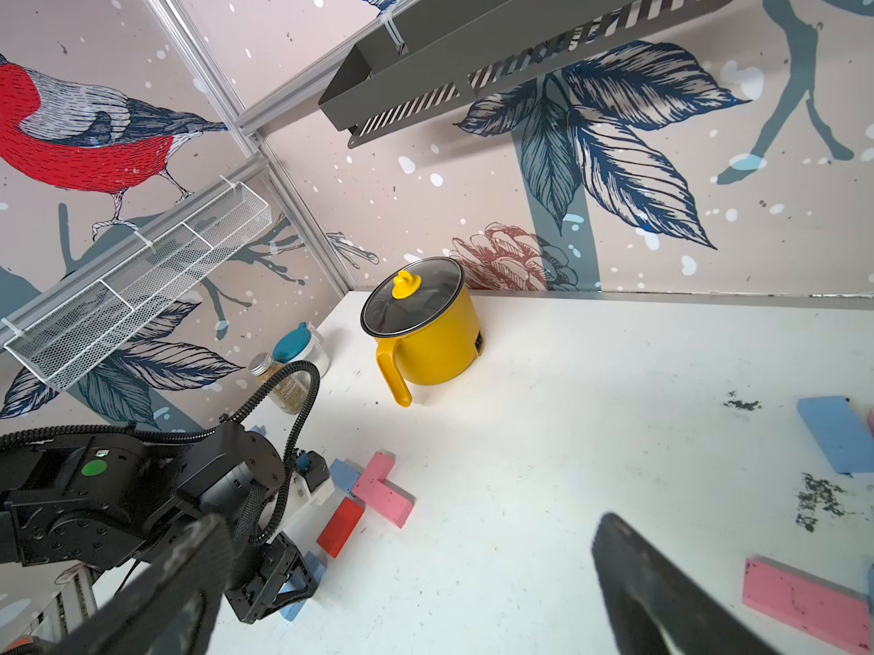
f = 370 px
Give me the side offset to the pink cross block at pixel (371, 489), measured from the fingertips. Tell me briefly.
Roughly 5.3 centimetres to the left.
What about the blue foot block at pixel (291, 610), within 74 centimetres of the jaw tips? Yes or no?
Yes.
how far is the red block at pixel (335, 535) away from the gripper tips
Answer in a sentence.
I estimate 42.2 centimetres.
